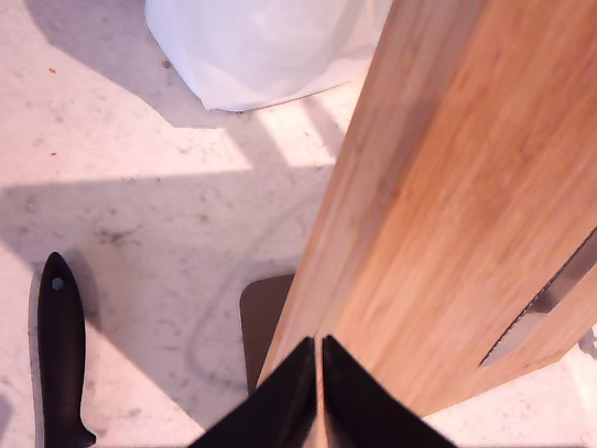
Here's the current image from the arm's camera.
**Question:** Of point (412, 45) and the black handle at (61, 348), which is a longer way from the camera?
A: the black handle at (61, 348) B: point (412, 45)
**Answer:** A: the black handle at (61, 348)

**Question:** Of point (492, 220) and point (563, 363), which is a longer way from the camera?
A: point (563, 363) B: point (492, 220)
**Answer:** A: point (563, 363)

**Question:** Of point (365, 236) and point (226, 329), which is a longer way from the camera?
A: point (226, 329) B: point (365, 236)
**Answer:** A: point (226, 329)

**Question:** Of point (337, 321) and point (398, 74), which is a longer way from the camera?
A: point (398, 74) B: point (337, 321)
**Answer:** B: point (337, 321)

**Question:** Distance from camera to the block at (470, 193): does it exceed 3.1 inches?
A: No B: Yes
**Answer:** B: Yes

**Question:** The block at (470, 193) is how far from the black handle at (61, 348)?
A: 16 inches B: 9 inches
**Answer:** B: 9 inches

